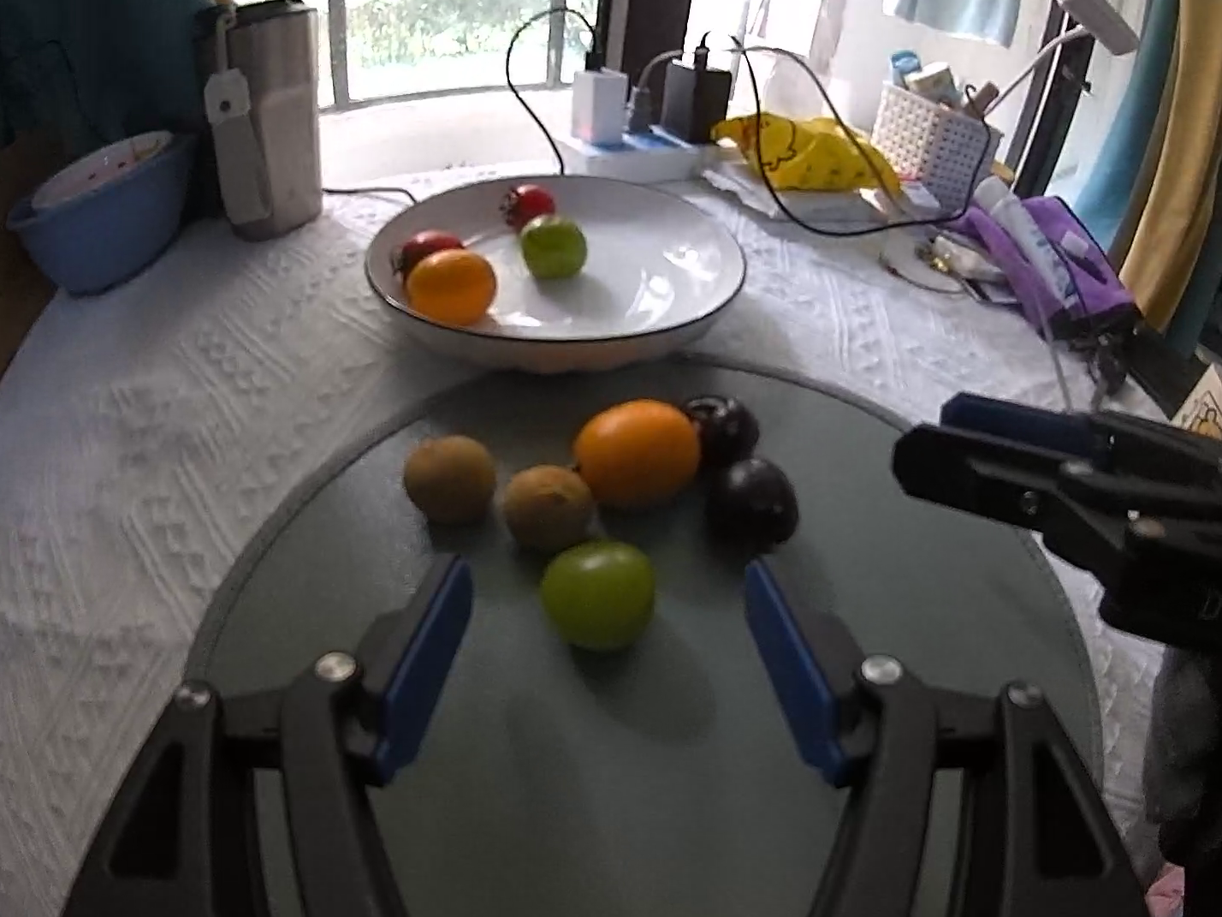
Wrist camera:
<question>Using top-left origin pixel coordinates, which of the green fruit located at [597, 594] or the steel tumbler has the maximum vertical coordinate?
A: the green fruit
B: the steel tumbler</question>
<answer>A</answer>
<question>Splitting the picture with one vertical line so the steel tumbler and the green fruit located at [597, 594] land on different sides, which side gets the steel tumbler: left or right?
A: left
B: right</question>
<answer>A</answer>
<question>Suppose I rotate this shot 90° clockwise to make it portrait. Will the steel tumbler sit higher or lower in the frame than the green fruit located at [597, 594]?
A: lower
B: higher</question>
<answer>B</answer>
